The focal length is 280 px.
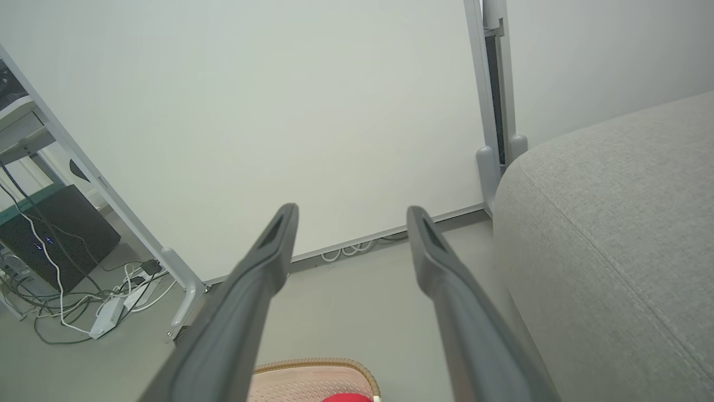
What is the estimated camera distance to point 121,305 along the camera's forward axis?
1065mm

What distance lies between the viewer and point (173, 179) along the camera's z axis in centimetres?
70.0

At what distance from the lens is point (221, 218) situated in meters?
0.760

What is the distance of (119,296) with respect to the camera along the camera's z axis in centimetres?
110.2

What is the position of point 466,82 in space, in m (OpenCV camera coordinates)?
(0.237, -0.249, 0.581)

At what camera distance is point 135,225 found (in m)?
0.767

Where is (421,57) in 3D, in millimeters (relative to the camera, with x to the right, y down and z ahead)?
(134, -289, 556)

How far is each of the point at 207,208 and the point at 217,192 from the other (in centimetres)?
6.6

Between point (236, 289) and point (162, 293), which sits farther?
point (162, 293)

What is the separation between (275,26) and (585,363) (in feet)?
2.212

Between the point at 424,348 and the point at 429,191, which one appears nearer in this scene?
the point at 424,348

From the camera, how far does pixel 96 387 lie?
29.90 inches

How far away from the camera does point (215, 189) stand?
2.340 ft

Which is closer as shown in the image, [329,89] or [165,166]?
[329,89]

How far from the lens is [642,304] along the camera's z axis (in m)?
0.190

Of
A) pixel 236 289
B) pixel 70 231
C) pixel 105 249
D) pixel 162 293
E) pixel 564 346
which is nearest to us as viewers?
pixel 236 289

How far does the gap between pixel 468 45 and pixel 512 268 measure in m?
0.437

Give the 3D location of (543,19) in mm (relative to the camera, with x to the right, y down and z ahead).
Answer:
(371, -354, 520)

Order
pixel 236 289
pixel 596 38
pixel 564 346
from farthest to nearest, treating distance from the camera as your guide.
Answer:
1. pixel 596 38
2. pixel 564 346
3. pixel 236 289

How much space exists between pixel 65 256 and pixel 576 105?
2.081 metres

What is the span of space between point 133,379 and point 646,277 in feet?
3.635

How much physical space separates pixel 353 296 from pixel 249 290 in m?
0.697

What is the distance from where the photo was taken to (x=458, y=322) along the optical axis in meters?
0.065
